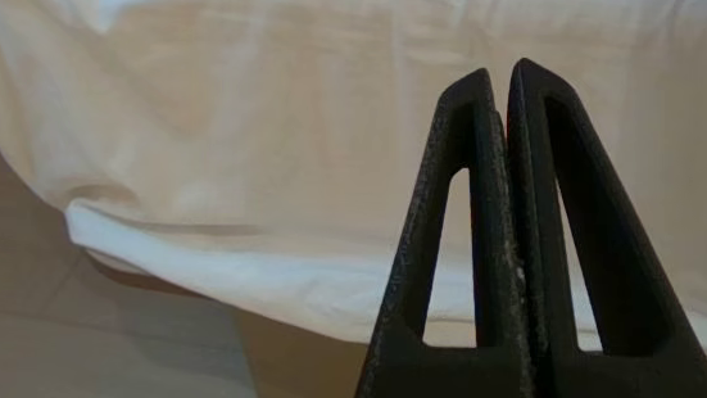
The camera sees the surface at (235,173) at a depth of 57.8 cm.
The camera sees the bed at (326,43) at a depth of 49.4 cm.
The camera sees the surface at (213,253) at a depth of 61.1 cm.
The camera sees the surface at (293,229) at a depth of 59.1 cm.
